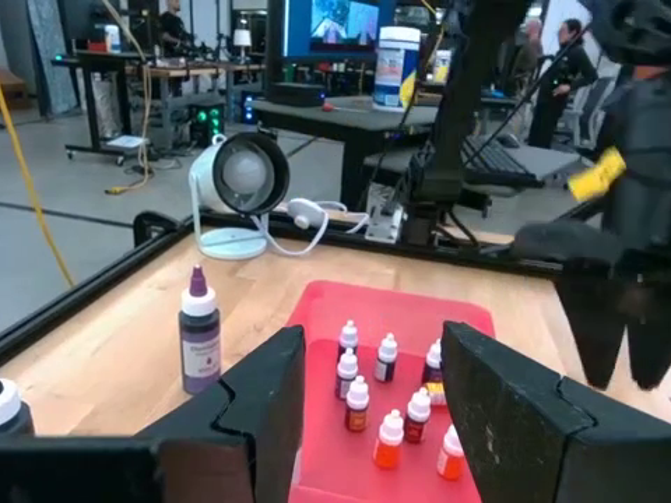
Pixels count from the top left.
* **3D dist the surface at x=397, y=192 to the tray at x=327, y=447:** 46.2 centimetres
* **the tray at x=327, y=447 depth from viewpoint:** 36.4 centimetres
* **line length the surface at x=13, y=23 to the surface at x=301, y=329:** 605.8 centimetres
* **the surface at x=301, y=329 camera depth:** 10.3 centimetres
* **depth to the surface at x=0, y=238:** 265.5 centimetres
* **the surface at x=13, y=23 distance from viewpoint:** 458.1 centimetres
* **camera-to-surface at x=119, y=200 distance:** 334.3 centimetres
* **the surface at x=306, y=305 distance from lens:** 46.6 centimetres
